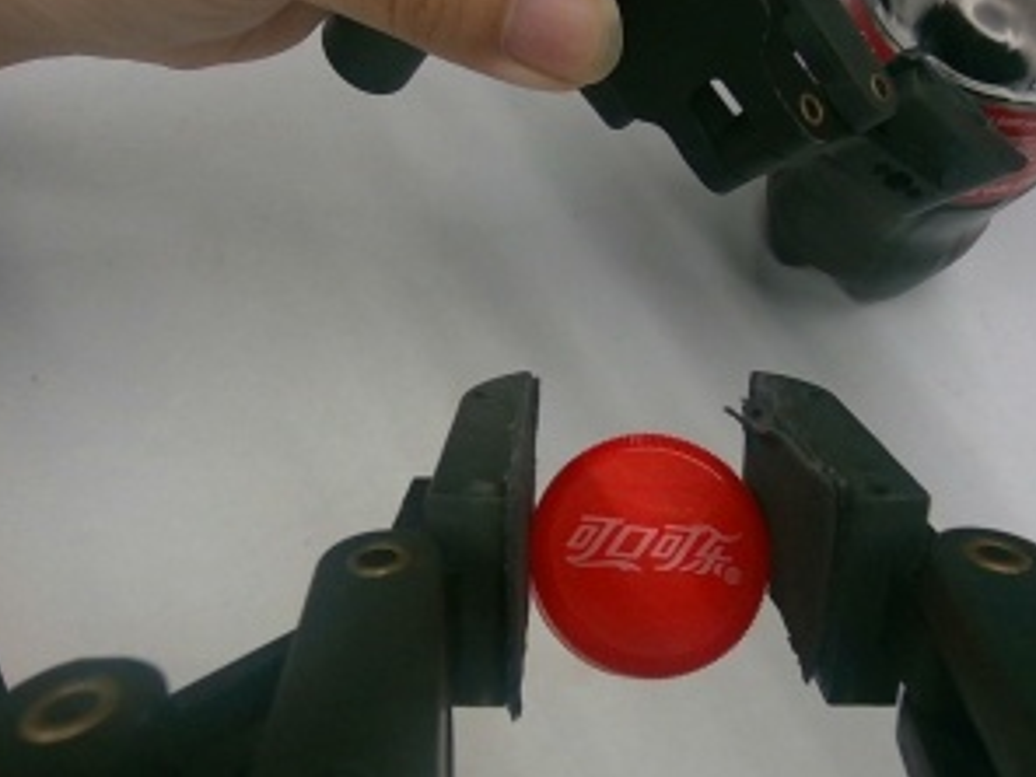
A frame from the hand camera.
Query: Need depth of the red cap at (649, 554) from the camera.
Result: The camera is 0.08 metres from the red cap at (649, 554).
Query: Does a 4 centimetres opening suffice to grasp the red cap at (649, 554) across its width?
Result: yep
